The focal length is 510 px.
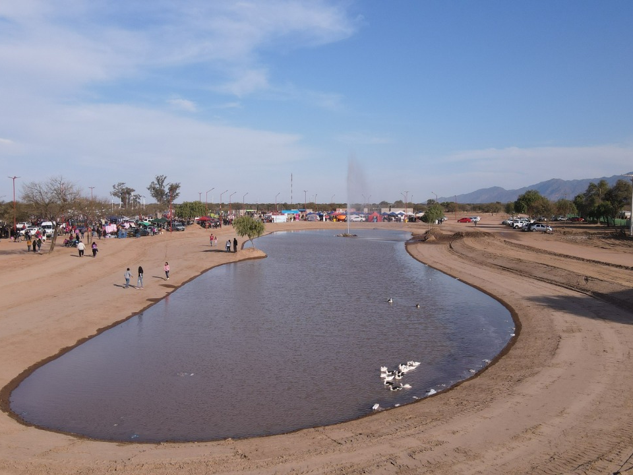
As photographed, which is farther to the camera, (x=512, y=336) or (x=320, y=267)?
(x=320, y=267)

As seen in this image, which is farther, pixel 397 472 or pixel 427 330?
pixel 427 330

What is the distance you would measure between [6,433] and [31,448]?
1.40m

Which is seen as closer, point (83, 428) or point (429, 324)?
point (83, 428)

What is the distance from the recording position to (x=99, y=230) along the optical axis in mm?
59877

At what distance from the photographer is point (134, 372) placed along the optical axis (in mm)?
16752

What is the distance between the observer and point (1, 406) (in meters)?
13.4

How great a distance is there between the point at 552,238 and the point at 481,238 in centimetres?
895

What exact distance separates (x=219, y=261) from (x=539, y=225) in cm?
4793

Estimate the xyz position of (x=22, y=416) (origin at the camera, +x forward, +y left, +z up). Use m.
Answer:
(12.97, 7.37, -4.50)

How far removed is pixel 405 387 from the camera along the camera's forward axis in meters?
15.0

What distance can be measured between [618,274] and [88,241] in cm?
4762

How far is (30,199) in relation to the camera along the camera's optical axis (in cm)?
4651

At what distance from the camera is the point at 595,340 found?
18.0 metres

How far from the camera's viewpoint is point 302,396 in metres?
14.5

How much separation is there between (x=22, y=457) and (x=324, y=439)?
5.93m

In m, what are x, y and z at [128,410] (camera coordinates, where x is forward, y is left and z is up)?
(13.60, 4.95, -4.58)

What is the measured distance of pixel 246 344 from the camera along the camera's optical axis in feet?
65.6

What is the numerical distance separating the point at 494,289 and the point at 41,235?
43497mm

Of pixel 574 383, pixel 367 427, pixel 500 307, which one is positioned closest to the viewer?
pixel 367 427

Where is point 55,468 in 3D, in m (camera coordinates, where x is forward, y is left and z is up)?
(9.52, 4.81, -4.27)

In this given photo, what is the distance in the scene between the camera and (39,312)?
22.7 meters

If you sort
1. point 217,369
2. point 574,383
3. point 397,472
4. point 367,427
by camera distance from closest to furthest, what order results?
1. point 397,472
2. point 367,427
3. point 574,383
4. point 217,369
